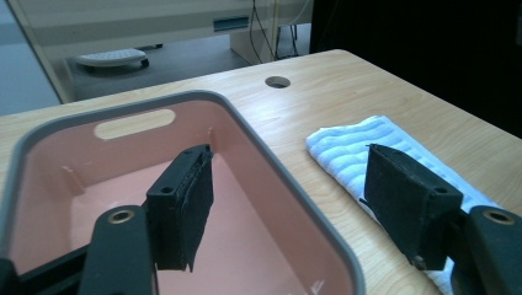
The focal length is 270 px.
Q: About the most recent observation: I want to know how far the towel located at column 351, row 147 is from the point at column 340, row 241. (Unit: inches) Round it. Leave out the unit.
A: 8
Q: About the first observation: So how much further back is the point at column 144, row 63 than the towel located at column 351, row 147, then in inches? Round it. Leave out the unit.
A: 57
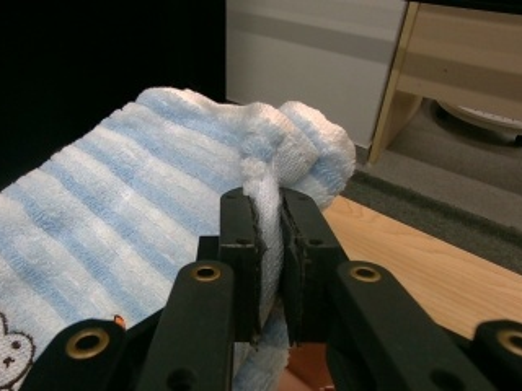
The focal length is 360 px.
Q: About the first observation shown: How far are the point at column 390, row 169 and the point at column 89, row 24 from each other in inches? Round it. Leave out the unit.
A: 56
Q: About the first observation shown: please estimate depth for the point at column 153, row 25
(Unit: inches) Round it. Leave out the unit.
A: 50
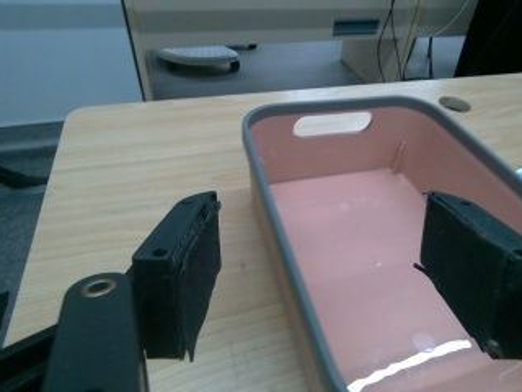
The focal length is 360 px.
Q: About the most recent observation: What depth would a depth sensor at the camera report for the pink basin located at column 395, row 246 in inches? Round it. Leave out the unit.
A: 12
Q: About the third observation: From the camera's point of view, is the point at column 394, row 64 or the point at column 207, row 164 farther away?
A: point at column 394, row 64
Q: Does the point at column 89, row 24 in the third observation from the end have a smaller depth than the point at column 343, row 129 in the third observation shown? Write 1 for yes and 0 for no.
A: 0
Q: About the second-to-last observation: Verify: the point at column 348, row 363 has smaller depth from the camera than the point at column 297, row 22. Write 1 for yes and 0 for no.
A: 1
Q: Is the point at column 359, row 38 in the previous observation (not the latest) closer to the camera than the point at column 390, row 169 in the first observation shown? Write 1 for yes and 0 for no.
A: 0
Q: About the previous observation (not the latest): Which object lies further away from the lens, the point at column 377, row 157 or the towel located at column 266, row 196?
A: point at column 377, row 157
